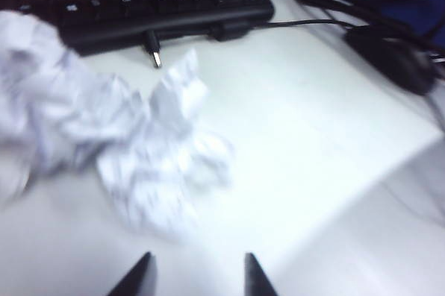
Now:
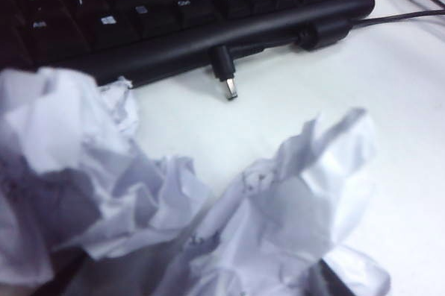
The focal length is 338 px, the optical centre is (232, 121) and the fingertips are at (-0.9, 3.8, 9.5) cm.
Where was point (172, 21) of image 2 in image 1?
[117, 11]
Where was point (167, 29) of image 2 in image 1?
[113, 17]
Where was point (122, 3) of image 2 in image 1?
out of view
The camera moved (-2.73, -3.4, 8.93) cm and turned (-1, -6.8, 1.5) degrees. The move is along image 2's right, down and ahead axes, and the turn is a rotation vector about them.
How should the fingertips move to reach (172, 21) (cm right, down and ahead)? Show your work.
Match in image 1: (117, 11)
Lens distortion: small
Without the rotation = (117, 11) rotated by (1, 6.8, -1.5) degrees = (157, 11)
Parallax in x = 157 - 172 = -15 px
Pixels from centre = 157 - 232 = -75 px
Depth = (focal length * move right - pixels from centre * move ahead) / parallax = (338 * (-2.73) - (-75) * 8.93) / (-15) = (-922.74 - (-669.75)) / (-15) = -252.99 / (-15) = 16.9 cm
Right of the camera = (x - centre x) * depth / focal length = (172 - 232) * 16.9 / 338 = -3.0 cm
Down from the camera = (y - centre y) * depth / focal length = (21 - 121) * 16.9 / 338 = -5.0 cm
From the fingertips = (right, down, depth) - fingertips = (-3.0, -5.0, 16.9) - (-0.9, 3.8, 9.5) = (-2.1, -8.8, 7.4) cm
Between the fingers? no
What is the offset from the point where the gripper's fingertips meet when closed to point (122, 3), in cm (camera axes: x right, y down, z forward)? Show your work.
Match in image 1: out of view, so can't triangulate
Depth ≈ 17.4 cm
Right of the camera = (x - centre x) * depth / focal length = (122 - 232) * 17.4 / 338 = -5.7 cm
Down from the camera = (y - centre y) * depth / focal length = (3 - 121) * 17.4 / 338 = -6.1 cm
From the fingertips = (right, down, depth) - fingertips = (-5.7, -6.1, 17.4) - (-0.9, 3.8, 9.5) = (-4.8, -9.9, 7.9) cm
Between the fingers? no
